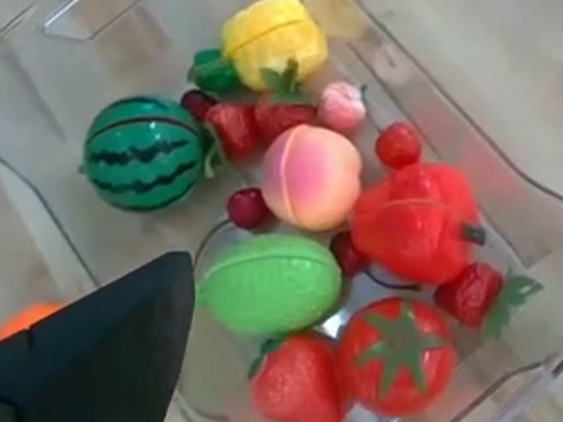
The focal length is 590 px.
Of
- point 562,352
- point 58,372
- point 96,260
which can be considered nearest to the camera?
point 58,372

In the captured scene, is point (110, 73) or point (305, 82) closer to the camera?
point (305, 82)

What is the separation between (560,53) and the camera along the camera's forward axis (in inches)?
12.44

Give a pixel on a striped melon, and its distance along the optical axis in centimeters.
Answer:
(141, 154), 30.3 centimeters

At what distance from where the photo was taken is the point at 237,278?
0.289 metres

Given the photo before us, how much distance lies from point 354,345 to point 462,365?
70 millimetres

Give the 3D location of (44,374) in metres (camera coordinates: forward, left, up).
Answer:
(0.067, 0.025, -0.017)

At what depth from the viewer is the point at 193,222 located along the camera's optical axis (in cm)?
34.8

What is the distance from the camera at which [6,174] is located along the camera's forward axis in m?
0.382

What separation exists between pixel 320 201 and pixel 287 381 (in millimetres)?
85

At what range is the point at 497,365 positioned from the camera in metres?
0.297

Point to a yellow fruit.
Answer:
[273,40]

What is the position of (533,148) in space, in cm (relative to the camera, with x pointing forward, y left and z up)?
(31.1, -13.9, 3.4)

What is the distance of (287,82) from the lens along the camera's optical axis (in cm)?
31.3

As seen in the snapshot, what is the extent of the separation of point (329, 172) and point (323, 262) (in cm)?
4.4

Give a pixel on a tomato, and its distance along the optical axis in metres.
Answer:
(394, 356), 0.262 metres

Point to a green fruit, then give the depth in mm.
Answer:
(267, 284), 284 mm

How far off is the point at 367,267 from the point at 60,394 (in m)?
0.251

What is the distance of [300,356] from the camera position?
28.0cm

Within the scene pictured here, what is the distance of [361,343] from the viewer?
10.57 inches

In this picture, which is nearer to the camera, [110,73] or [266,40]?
[266,40]
